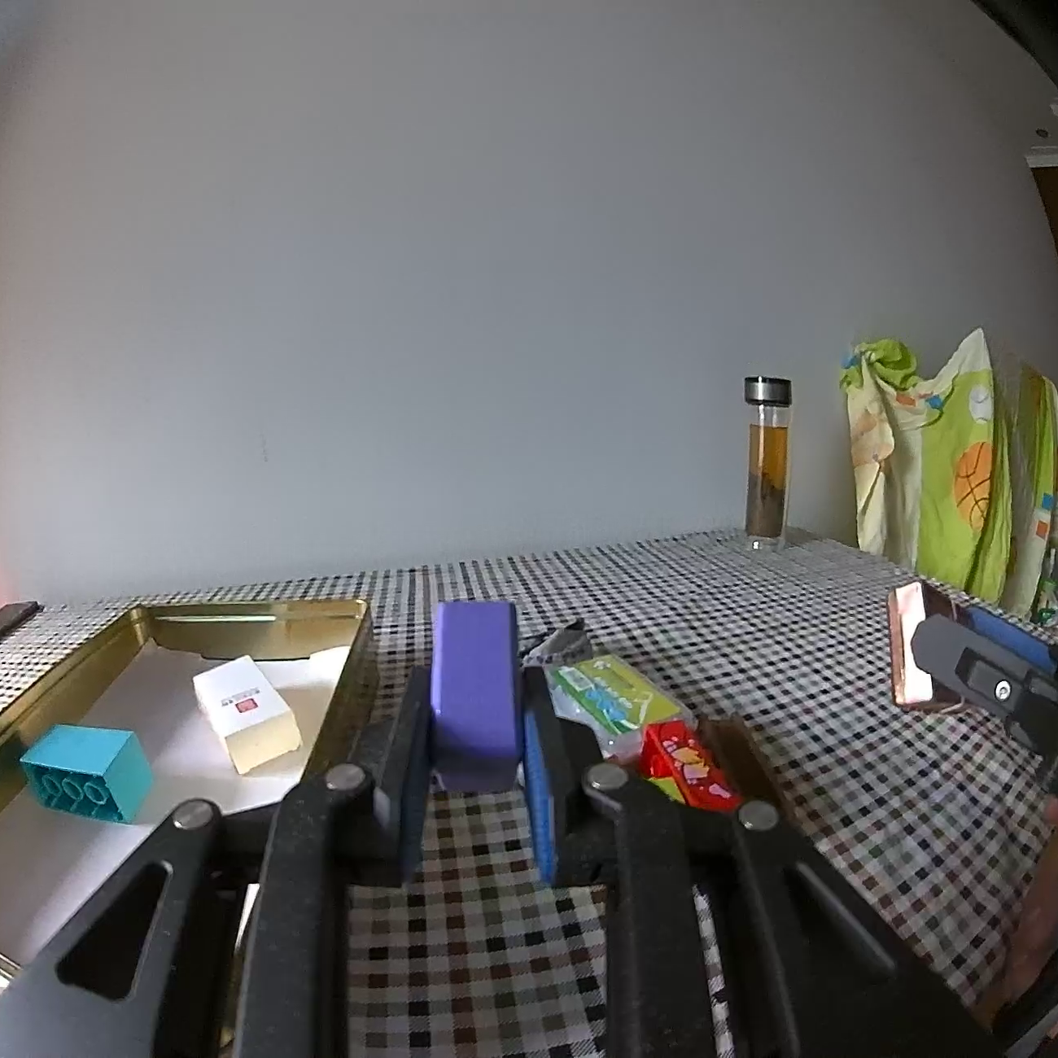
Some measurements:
If the purple block at <473, 674> stays put and the teal block at <93, 773> is nudged so they separate, which way is the teal block at <93, 773> nudged, right or left, as the camera sees it?
(a) left (b) right
a
If a divider is placed between the teal block at <93, 773> and the purple block at <473, 674>, on which side of it in the image does the teal block at <93, 773> end up, right or left?
(a) left (b) right
a
Flicking between left and right images of a stereo camera here, which would appear to jump less: the teal block at <93, 773> or the purple block at <473, 674>?
(a) the teal block (b) the purple block
a
Assuming they are the same real size, which would fill less of this camera's frame, the purple block at <473, 674> or the teal block at <93, 773>?
(a) the purple block (b) the teal block
b
